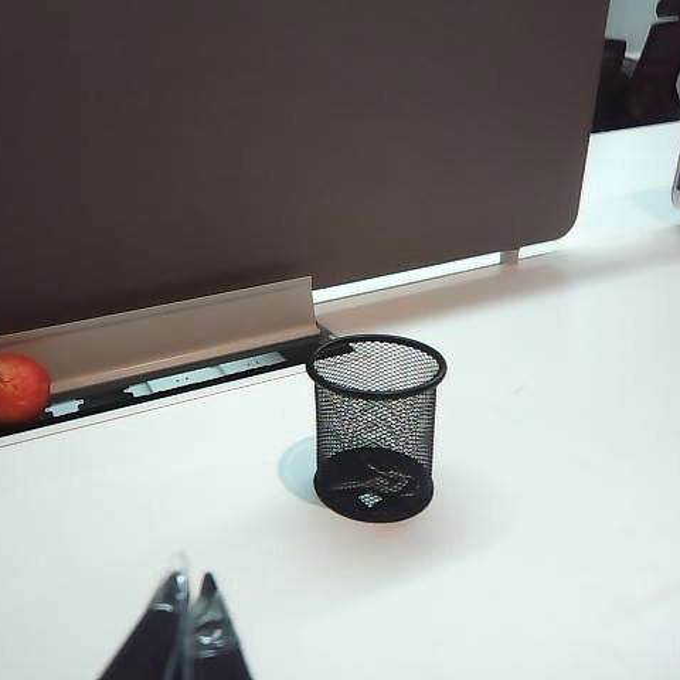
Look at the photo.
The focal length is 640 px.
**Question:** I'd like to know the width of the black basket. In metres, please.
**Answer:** 0.075 m

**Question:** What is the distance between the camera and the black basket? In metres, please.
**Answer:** 0.465 m

